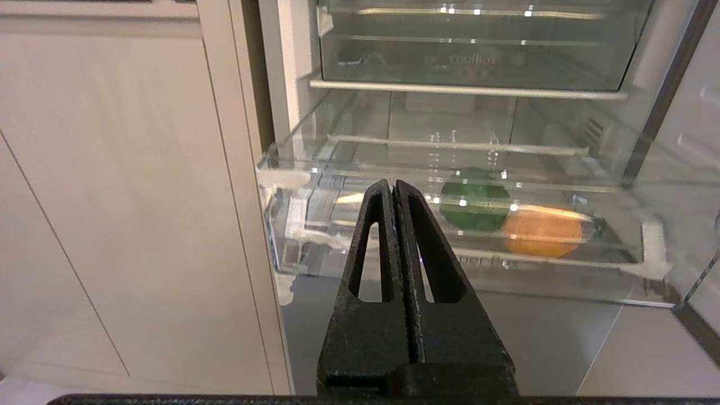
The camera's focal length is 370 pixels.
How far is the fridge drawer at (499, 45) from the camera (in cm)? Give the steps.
True size ≈ 43.3 cm
Endpoints: (320, 45), (636, 45)
Size in the image = 636 − 320 = 316 px
Distance from the camera = focal length × true size ÷ size in the image = 370 × 43.3 ÷ 316 = 50.7 cm
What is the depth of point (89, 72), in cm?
60.8
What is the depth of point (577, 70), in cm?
51.1
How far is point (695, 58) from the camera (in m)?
0.402
